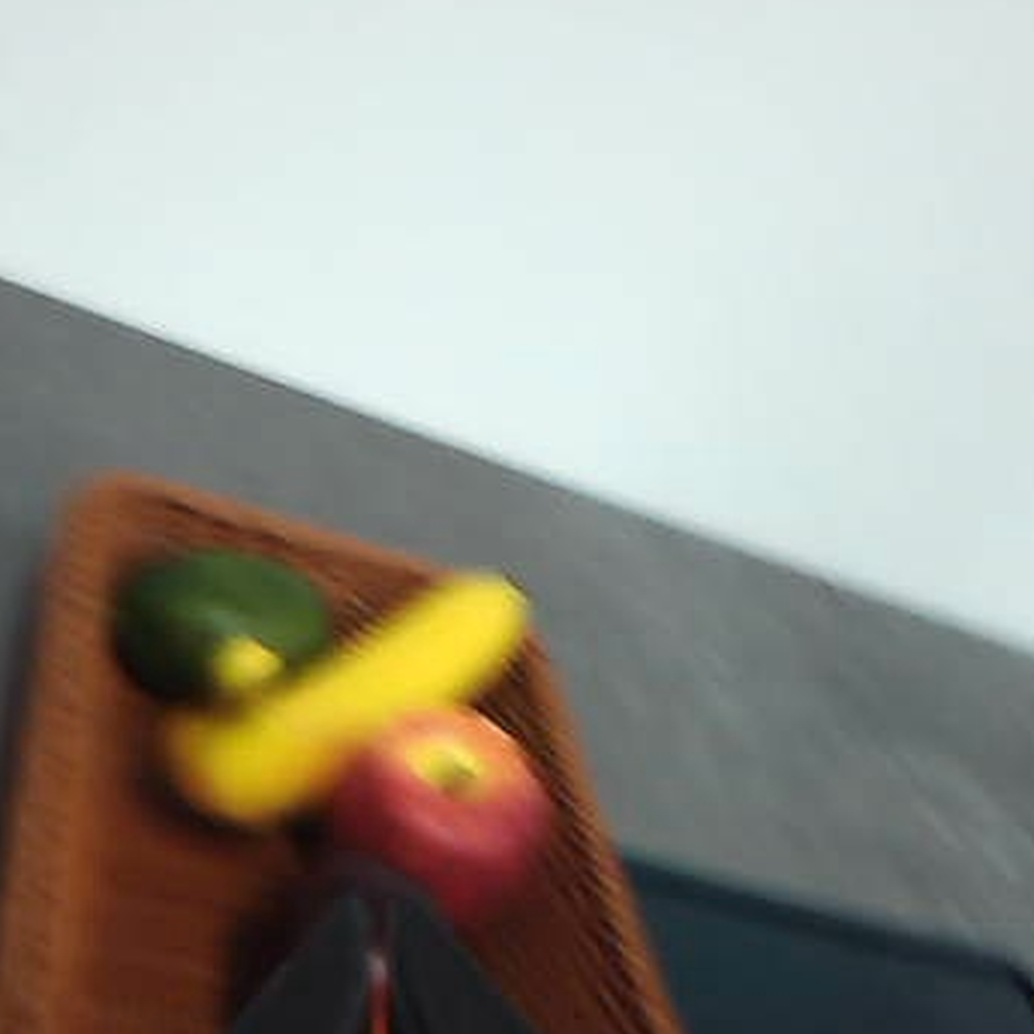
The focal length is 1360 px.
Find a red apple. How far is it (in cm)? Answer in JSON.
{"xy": [449, 804], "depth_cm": 41.5}
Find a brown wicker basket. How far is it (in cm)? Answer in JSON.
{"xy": [139, 918], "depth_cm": 41.5}
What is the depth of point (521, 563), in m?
0.737
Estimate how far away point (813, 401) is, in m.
0.852
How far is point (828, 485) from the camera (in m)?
0.893
